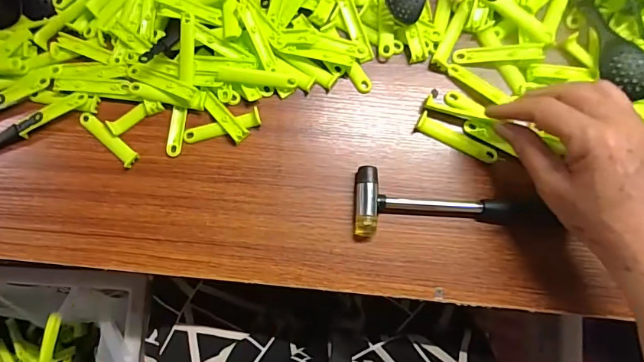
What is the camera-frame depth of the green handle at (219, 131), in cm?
41.3
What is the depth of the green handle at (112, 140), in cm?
42.1
